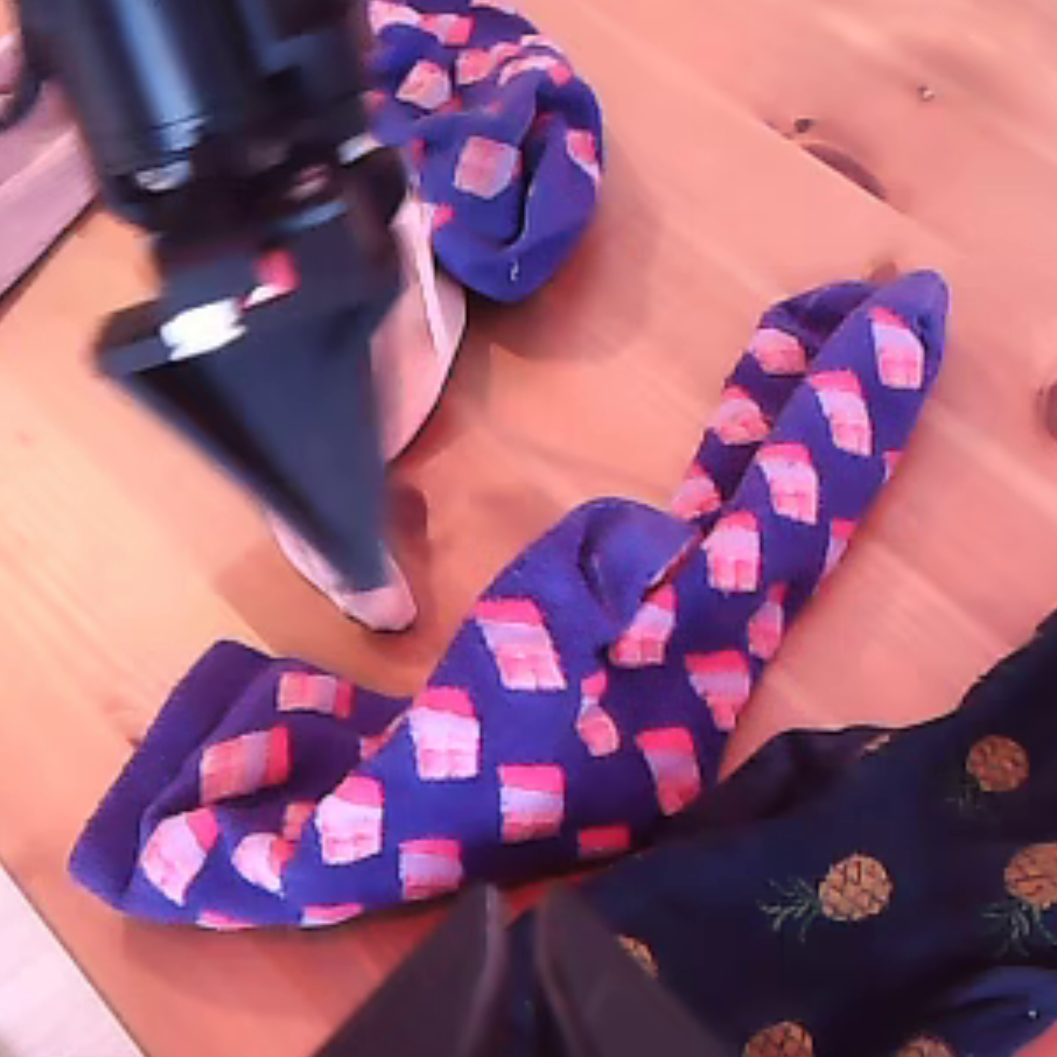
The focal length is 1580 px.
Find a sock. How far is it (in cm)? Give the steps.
Pixel: (285, 796)
Opposite edges: (147, 915), (895, 461)
Size in pixels = √((895 − 147)² + (915 − 461)²) = 875 px
True size ≈ 22.3 cm
Depth = focal length × true size / size in pixels = 1580 × 22.3 / 875 = 40.3 cm
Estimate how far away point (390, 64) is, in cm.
47.7
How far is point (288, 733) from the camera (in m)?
0.373
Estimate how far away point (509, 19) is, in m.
0.504
